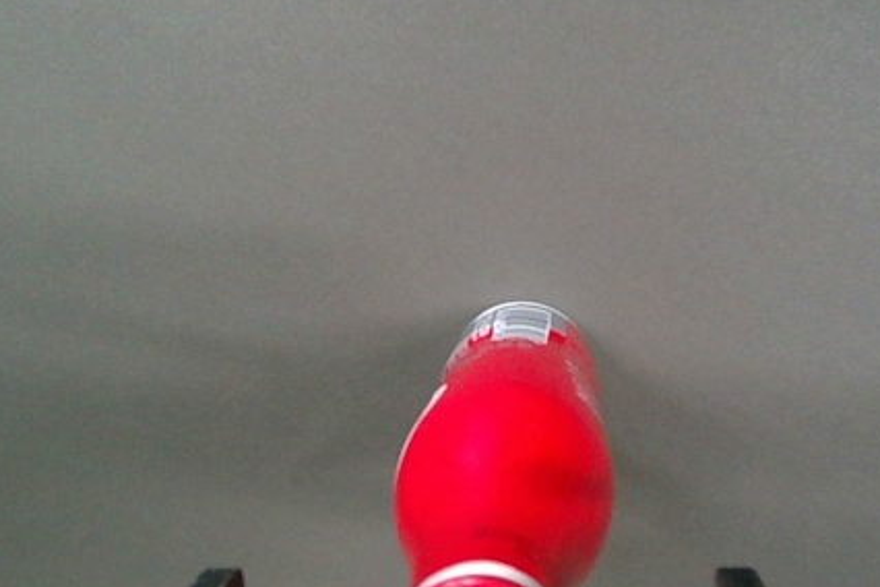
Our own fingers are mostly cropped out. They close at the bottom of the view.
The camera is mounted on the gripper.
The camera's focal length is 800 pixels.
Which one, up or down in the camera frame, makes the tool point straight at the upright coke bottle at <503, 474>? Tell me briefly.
Up, toward the upright coke bottle at <503, 474>.
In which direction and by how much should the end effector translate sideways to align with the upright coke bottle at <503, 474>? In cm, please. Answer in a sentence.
My estimate is 0.6 cm right.
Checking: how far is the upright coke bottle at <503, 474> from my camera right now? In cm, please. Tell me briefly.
Somewhere near 15.0 cm.
